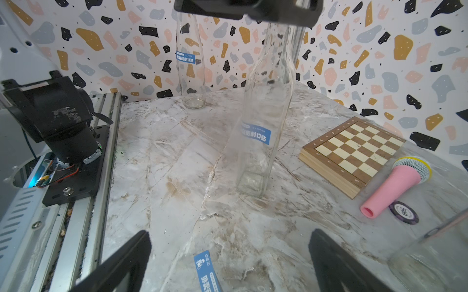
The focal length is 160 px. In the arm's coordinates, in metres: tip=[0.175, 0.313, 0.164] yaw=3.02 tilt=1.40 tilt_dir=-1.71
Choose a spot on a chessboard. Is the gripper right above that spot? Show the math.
Chessboard: pixel (355, 151)
Going straight down, the gripper lands: below the image
Error right in the image ~ 0.268 m
Error up in the image ~ 0.226 m
Image right, in the arm's axes = (cos(yaw), sin(yaw)) = (cos(3.02), sin(3.02)) = (-0.993, 0.121)
Image up, in the arm's axes = (-sin(yaw), cos(yaw)) = (-0.121, -0.993)
Move = error right * image right + error up * image up = 0.268 * (-0.993, 0.121) + 0.226 * (-0.121, -0.993) = (-0.293, -0.192) m
Target = tip + move = (0.175, 0.313) + (-0.293, -0.192) = (-0.118, 0.121) m
Length of the move = sqrt((-0.293)**2 + (-0.192)**2) = 0.350 m
Lined up (within 0.02 m)? 0.350 >= 0.02, so no
